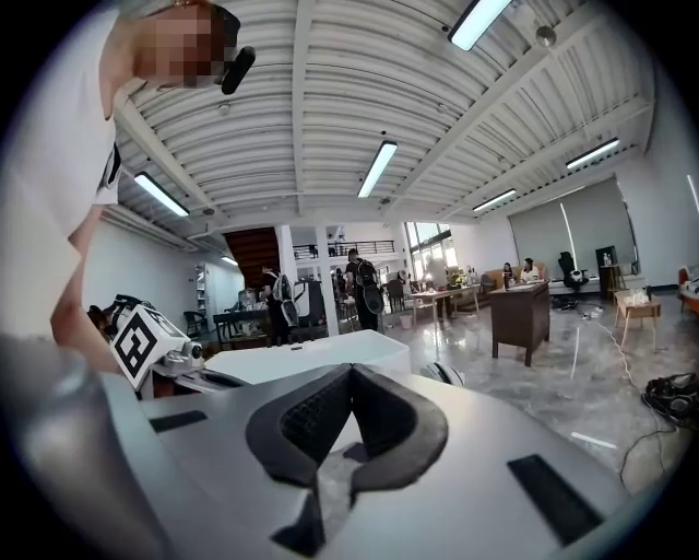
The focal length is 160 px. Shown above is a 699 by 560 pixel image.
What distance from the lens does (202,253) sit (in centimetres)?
368.9

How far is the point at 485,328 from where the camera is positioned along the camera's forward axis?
2.372m

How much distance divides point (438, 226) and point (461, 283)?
227.4 cm

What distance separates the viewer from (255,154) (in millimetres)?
1698

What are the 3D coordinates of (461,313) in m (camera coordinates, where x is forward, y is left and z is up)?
(3.682, -2.748, -0.819)

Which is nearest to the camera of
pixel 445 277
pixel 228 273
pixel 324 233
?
pixel 445 277

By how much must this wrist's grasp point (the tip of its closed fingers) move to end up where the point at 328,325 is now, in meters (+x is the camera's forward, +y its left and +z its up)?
(3.247, 0.497, -0.876)

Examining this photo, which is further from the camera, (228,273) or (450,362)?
(228,273)

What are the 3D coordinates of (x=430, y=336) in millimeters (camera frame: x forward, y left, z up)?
(2677, -1386, -980)

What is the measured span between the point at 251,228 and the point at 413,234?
4.052m

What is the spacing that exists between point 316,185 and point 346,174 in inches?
23.13

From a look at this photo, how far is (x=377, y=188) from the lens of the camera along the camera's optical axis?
3.028 metres

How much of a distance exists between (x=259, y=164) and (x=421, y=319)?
440.3 centimetres

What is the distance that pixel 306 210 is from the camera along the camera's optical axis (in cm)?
340.1

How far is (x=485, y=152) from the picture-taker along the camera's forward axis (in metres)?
1.898

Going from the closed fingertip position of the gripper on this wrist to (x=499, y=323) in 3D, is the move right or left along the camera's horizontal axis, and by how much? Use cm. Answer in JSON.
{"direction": "right", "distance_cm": 155.5}

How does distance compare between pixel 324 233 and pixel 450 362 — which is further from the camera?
pixel 324 233

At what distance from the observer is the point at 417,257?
421.5 cm

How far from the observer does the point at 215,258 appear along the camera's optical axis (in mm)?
4088

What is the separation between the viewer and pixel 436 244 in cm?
433.4

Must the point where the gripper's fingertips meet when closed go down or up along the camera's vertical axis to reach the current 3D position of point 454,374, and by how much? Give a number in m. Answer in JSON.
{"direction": "down", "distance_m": 0.545}

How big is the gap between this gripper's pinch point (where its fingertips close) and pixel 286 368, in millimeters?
1285

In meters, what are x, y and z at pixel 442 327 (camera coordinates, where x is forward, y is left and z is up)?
(2.996, -1.809, -0.934)

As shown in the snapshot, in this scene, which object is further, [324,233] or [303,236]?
[303,236]

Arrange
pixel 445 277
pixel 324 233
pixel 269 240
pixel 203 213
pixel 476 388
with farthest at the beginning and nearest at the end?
pixel 269 240 → pixel 324 233 → pixel 445 277 → pixel 203 213 → pixel 476 388

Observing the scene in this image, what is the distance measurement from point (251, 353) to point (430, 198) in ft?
14.326

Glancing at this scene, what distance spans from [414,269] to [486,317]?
2.094 m
